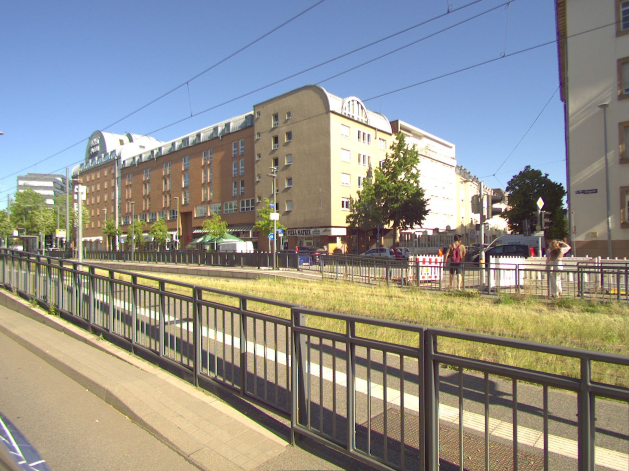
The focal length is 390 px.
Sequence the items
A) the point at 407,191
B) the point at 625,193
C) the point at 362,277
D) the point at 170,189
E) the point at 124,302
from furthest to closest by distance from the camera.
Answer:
the point at 170,189
the point at 407,191
the point at 625,193
the point at 362,277
the point at 124,302

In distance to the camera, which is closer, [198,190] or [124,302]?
[124,302]

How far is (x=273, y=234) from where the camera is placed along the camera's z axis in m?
39.1

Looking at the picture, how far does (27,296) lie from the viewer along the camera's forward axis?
772 cm

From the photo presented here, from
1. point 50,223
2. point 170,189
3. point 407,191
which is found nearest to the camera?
point 407,191

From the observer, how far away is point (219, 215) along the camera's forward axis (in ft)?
191

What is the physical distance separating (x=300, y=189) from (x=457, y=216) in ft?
121

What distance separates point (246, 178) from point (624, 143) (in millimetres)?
42362

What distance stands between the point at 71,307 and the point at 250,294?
568cm

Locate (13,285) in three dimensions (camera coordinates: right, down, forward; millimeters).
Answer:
(-6884, 1104, 9006)

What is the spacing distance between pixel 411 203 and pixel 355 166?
8.47m

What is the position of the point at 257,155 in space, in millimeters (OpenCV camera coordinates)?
(-7457, -10137, 51140)

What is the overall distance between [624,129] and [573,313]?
54.4 ft

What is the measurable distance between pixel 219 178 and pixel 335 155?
21895mm

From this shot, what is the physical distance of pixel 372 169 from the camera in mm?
49061

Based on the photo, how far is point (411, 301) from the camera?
10300 mm

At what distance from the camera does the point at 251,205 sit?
175 ft

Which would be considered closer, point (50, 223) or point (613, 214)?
point (613, 214)

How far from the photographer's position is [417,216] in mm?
43688

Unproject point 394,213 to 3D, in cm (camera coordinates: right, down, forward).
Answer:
(862, -233, 4241)

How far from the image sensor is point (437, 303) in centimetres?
971

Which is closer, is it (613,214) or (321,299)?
(321,299)

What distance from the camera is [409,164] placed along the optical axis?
43171 millimetres
